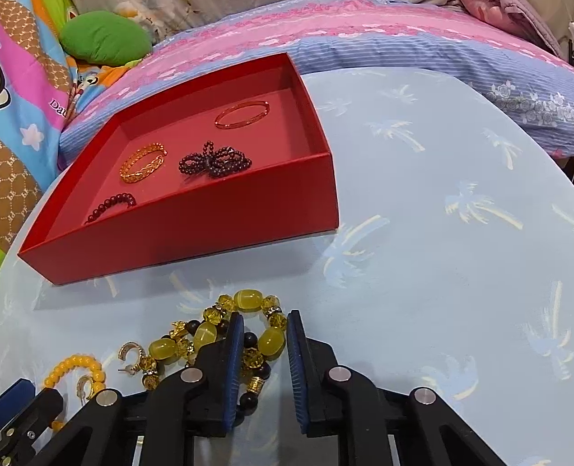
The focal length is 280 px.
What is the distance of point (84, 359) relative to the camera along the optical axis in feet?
0.420

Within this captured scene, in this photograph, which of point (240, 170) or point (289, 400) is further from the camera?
point (240, 170)

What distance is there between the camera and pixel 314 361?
3.35 inches

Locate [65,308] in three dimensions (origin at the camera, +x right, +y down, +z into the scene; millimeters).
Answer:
(-173, 57, 163)

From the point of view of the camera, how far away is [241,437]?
0.313ft

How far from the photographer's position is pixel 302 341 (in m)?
0.095

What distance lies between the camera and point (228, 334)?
97mm

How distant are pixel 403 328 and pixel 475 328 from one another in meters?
0.037

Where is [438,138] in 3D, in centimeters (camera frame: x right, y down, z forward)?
(12.3, -7.7, 19.3)

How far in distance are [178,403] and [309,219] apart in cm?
10.9

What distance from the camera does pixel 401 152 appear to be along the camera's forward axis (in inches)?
7.46

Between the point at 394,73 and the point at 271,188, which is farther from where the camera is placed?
the point at 394,73

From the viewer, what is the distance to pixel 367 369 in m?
0.106

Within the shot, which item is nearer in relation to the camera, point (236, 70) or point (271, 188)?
point (271, 188)

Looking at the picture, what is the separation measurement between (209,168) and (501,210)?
0.700ft

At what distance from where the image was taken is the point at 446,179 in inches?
6.47

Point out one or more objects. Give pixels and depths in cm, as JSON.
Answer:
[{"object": "pale blue palm-print cloth", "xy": [445, 266], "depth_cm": 12.7}]

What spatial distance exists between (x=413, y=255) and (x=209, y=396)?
117 millimetres
